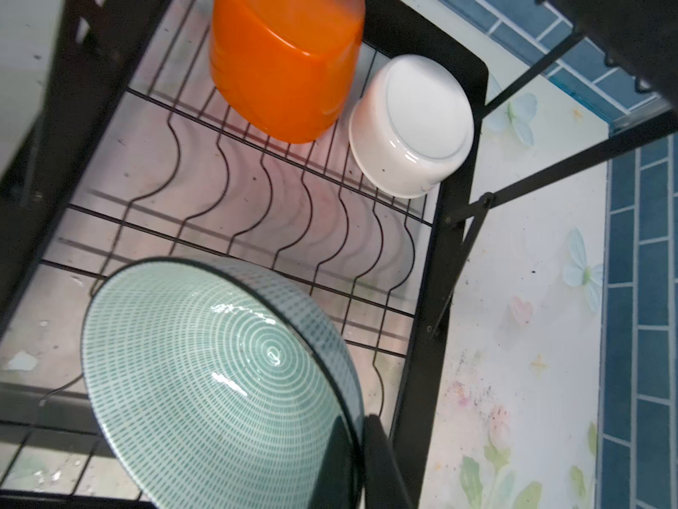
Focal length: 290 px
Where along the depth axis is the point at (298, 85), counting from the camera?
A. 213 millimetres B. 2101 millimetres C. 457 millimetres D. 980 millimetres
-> A
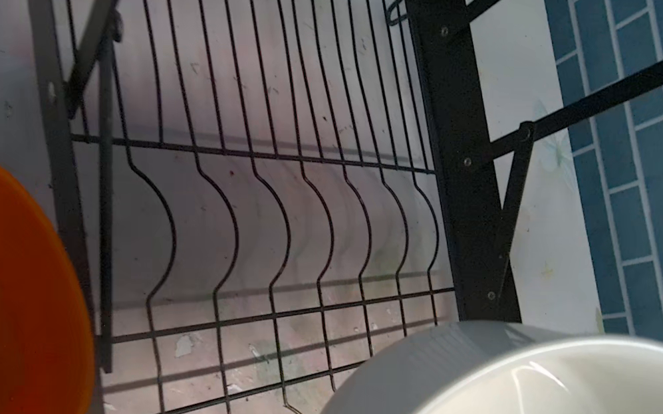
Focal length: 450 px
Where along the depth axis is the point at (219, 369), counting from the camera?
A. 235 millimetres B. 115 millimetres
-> A
